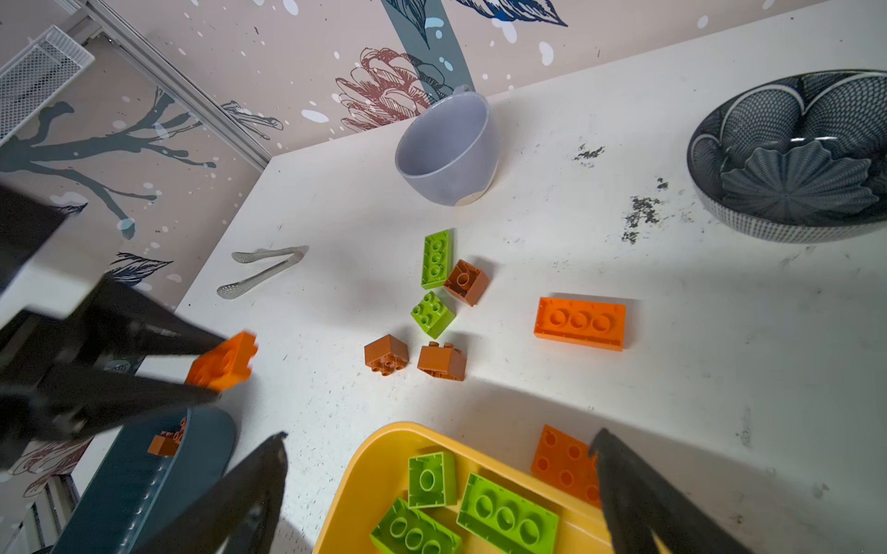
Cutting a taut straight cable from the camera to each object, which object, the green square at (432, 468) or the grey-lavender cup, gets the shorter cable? the green square
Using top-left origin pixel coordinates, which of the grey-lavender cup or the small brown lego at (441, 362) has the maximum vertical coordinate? the small brown lego
